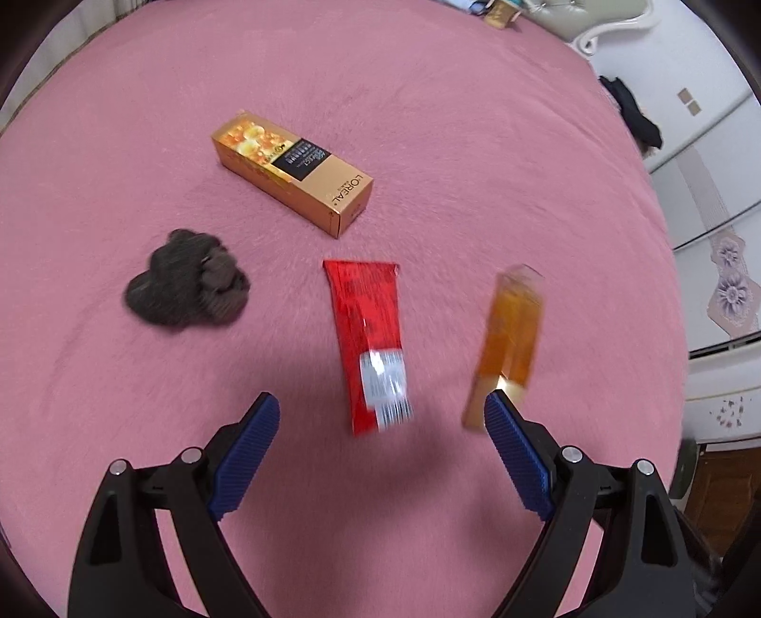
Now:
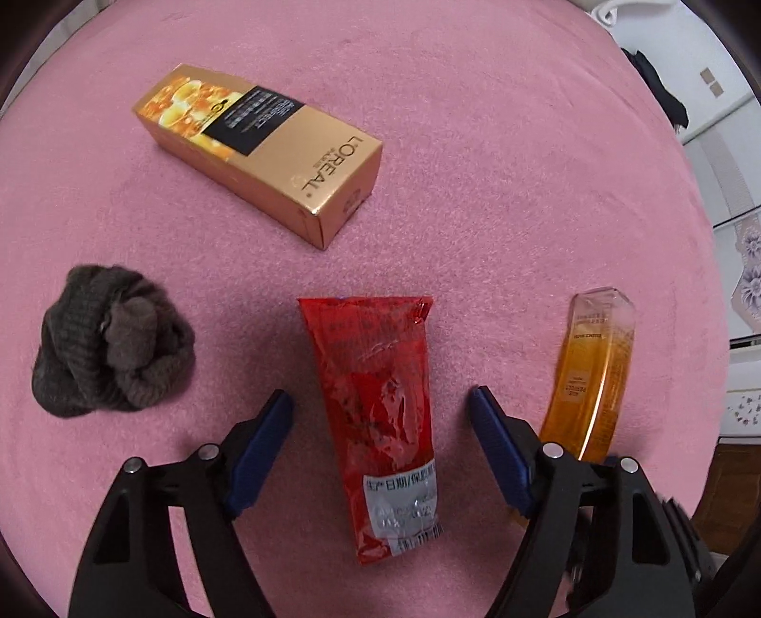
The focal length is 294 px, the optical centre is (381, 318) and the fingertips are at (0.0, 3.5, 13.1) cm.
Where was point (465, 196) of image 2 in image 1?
[423, 210]
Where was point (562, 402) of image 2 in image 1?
[491, 340]
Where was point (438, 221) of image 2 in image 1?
[405, 225]
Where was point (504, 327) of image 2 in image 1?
[448, 289]
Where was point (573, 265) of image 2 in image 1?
[500, 253]
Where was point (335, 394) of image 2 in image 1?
[344, 308]
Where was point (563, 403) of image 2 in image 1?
[492, 340]
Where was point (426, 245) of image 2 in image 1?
[397, 238]
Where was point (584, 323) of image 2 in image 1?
[505, 289]
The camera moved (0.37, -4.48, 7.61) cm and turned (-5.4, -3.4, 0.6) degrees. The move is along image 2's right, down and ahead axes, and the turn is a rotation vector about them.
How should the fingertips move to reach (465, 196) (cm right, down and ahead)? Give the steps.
In image 1: (423, 210)
Lens distortion: too large to triangulate
Estimated depth: about 13.0 cm
Right of the camera: about 4.1 cm
Down from the camera: about -5.9 cm
Offset = (right, down, depth) - fingertips = (4.1, -5.9, 13.0) - (0.0, 3.5, 13.1) = (4.1, -9.4, -0.1) cm
Would the fingertips close on that exact spot? no
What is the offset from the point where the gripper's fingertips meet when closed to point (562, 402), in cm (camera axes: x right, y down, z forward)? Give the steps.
In image 1: (491, 340)
Lens distortion: too large to triangulate
Estimated depth: about 11.3 cm
Right of the camera: about 8.4 cm
Down from the camera: about 3.9 cm
Offset = (right, down, depth) - fingertips = (8.4, 3.9, 11.3) - (0.0, 3.5, 13.1) = (8.4, 0.4, -1.8) cm
Would the fingertips close on that exact spot? no
